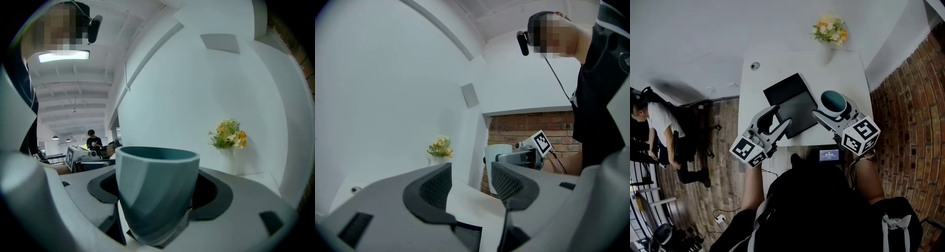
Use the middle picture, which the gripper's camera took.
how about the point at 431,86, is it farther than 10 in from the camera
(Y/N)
Y.
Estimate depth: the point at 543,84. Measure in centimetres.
About 50.2 cm.
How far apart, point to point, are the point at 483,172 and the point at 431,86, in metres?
About 0.891 m.
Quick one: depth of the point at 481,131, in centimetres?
About 76.9 cm.
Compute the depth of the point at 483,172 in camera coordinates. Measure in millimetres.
About 751 mm.
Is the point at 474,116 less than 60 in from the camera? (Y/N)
Y.
